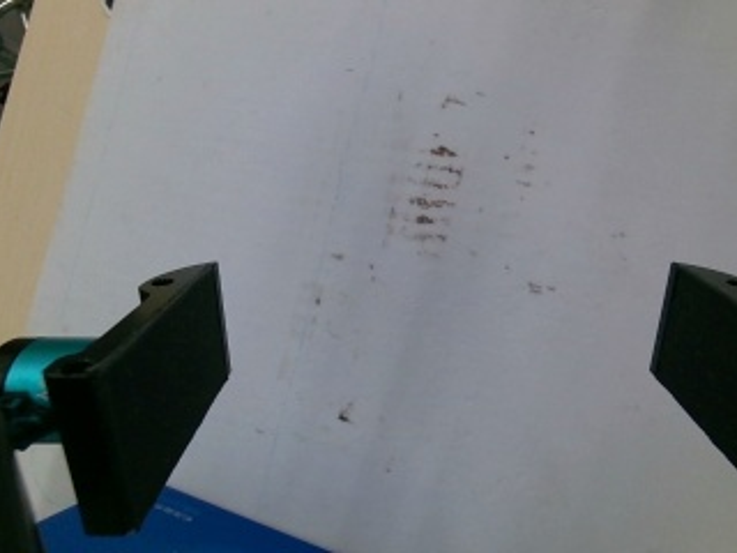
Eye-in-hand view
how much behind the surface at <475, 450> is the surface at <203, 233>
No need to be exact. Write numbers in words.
Five centimetres.
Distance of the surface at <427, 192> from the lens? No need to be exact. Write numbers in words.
Thirty-two centimetres.
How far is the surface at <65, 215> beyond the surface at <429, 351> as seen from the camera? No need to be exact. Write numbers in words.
Six centimetres.
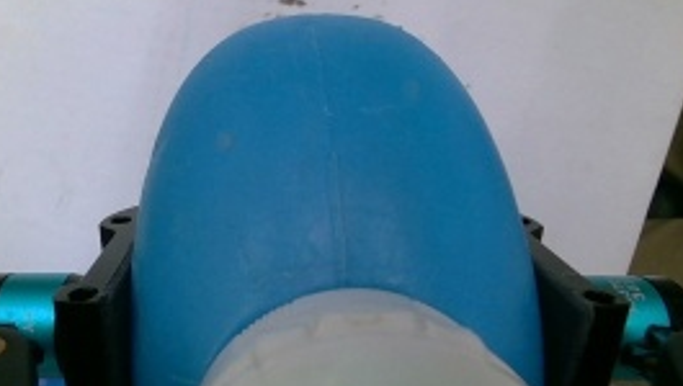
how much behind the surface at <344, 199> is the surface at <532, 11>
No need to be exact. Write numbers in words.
Twenty-eight centimetres.
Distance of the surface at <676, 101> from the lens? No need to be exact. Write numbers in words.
Thirty-six centimetres.
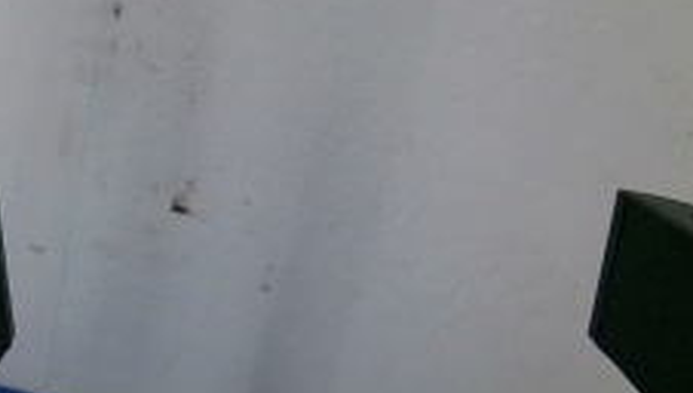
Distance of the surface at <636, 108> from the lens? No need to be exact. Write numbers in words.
Twenty-five centimetres.
